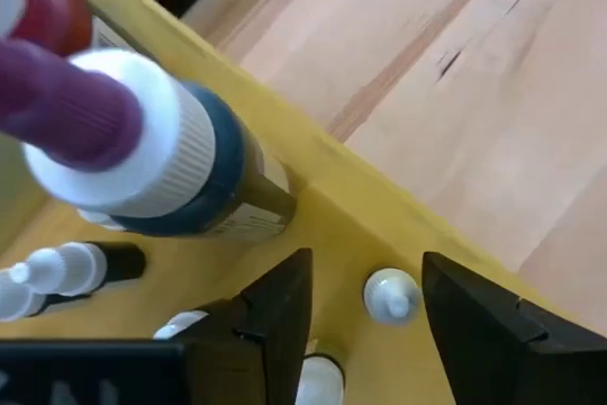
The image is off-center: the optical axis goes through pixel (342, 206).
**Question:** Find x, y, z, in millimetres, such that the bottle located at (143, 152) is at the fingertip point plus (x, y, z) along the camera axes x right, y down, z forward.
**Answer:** (-40, -27, -54)

